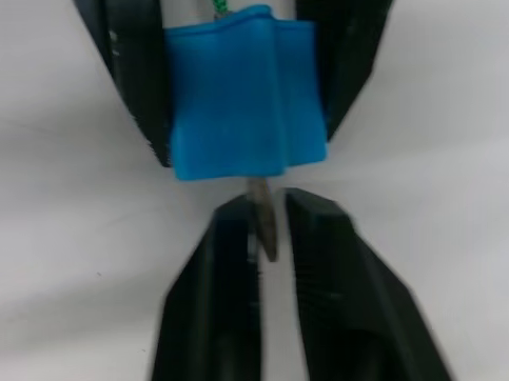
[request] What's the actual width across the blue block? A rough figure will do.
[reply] 0.03 m
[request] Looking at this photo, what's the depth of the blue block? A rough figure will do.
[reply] 0.08 m
